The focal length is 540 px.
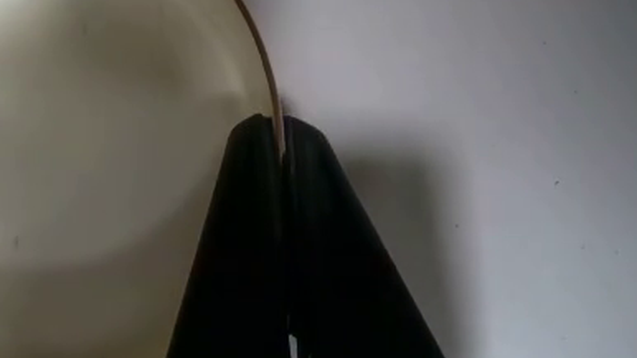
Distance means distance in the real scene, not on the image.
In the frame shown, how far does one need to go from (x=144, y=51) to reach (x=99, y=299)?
8.2 cm

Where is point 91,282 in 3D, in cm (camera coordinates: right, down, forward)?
(-7.4, 3.4, 17.0)

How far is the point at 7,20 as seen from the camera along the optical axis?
0.166 metres

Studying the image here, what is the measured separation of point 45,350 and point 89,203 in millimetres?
49

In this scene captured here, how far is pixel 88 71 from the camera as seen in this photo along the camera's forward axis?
169mm

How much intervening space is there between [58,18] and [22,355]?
111mm

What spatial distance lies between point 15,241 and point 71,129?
42mm

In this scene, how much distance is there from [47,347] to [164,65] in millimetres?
99

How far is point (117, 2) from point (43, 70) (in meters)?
0.035

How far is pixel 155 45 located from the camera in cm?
16.5

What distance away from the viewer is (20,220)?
0.170 metres

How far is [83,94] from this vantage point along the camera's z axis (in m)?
0.170

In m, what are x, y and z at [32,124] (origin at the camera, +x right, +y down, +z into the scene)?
(-0.096, -0.018, 0.171)

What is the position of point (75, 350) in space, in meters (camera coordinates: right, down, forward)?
(-0.078, 0.055, 0.167)

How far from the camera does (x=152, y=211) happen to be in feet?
0.562

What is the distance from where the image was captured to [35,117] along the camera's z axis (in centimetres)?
17.1

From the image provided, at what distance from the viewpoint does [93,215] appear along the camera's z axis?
17.1 cm

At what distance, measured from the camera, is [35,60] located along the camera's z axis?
0.169m
